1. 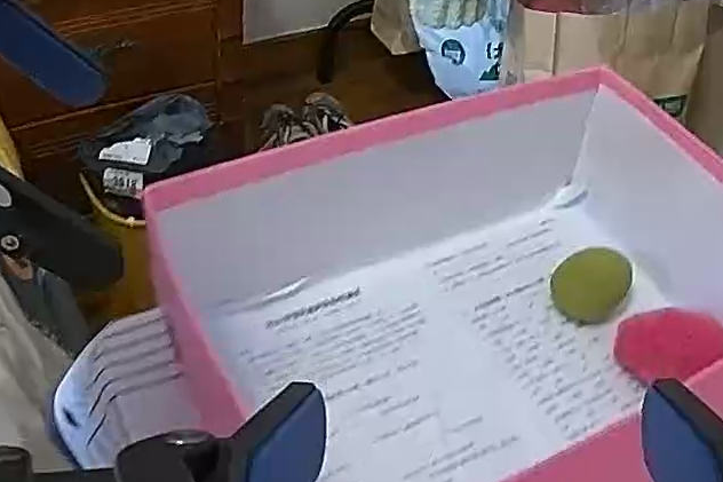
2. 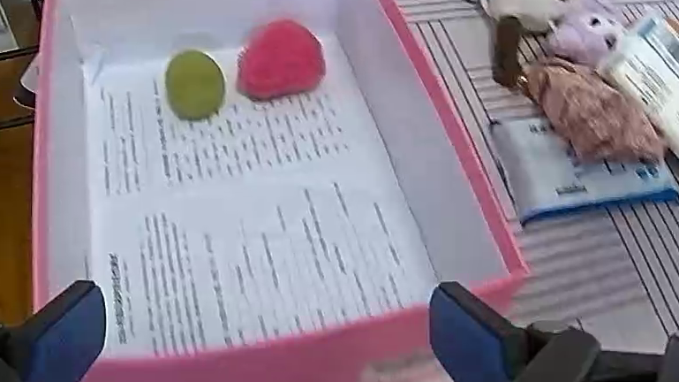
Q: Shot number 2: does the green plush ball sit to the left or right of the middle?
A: Left.
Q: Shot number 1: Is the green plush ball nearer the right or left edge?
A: Right.
